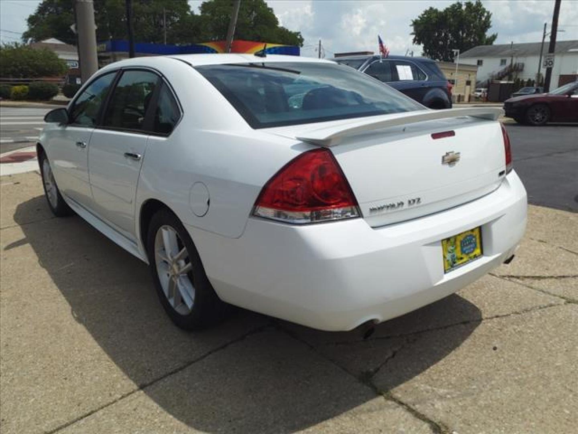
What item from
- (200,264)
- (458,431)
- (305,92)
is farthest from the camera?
(305,92)

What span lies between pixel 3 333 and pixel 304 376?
6.17ft

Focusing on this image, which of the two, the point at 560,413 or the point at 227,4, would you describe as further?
the point at 227,4

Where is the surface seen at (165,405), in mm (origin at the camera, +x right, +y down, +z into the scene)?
(-570, 865, 2326)

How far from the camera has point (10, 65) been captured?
32.8m

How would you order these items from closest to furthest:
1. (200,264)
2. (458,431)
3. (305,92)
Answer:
(458,431)
(200,264)
(305,92)

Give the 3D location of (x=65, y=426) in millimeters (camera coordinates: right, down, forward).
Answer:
(-981, 919, 2221)

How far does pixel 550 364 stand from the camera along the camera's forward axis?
2518 millimetres

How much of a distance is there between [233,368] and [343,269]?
37.0 inches

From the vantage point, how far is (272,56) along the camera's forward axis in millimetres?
3541

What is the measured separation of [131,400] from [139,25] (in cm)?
8354

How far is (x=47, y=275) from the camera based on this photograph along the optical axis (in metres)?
3.87

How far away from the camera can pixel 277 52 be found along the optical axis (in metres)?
33.6

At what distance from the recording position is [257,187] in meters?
2.18

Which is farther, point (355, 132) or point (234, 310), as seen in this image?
point (234, 310)

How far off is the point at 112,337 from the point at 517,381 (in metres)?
2.18

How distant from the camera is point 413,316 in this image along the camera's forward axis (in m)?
3.03

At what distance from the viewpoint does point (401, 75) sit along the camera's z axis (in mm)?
10492

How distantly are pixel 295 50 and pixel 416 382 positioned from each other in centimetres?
3810

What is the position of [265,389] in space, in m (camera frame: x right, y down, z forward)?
(-0.11, 0.82, 2.41)

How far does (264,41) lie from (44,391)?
7514 cm

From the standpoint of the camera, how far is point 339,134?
6.94ft

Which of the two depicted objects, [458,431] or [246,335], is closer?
[458,431]
